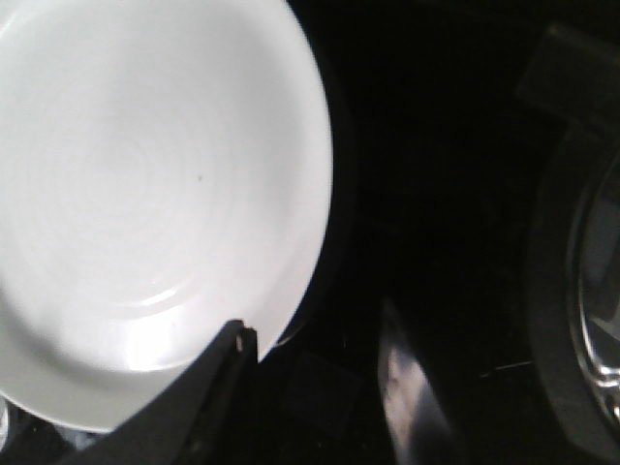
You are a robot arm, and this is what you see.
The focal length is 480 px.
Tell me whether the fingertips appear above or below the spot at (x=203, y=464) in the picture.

above

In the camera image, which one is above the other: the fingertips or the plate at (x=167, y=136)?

the plate at (x=167, y=136)

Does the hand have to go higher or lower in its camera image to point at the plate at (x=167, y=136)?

up

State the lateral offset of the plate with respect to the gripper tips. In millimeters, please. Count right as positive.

-59

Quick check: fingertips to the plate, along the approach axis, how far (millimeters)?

90

